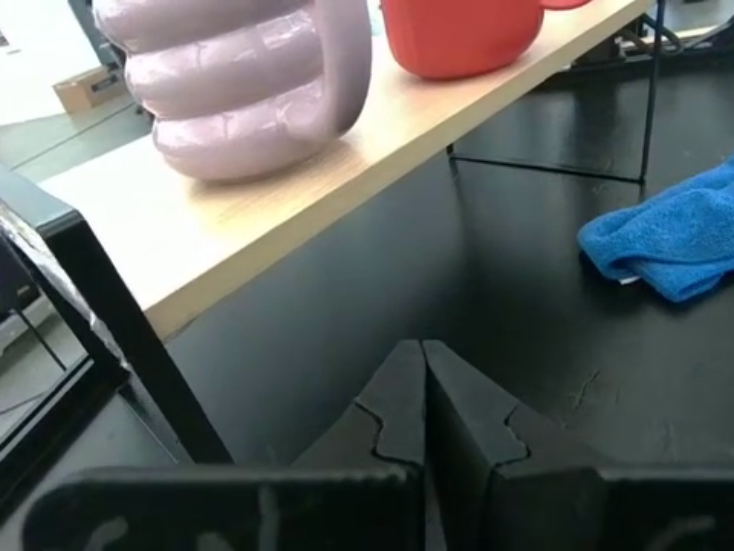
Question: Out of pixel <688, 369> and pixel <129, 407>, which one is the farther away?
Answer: That would be pixel <129, 407>.

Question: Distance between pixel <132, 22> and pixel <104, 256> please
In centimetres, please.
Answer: About 9.3 cm apart.

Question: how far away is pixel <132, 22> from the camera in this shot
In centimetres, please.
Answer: It's about 17.0 cm away.

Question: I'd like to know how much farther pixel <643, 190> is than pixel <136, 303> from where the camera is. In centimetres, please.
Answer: Something like 26.4 cm.

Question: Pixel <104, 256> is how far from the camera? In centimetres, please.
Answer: Looks like 12.6 cm.

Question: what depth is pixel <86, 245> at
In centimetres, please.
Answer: It's about 12.3 cm away.

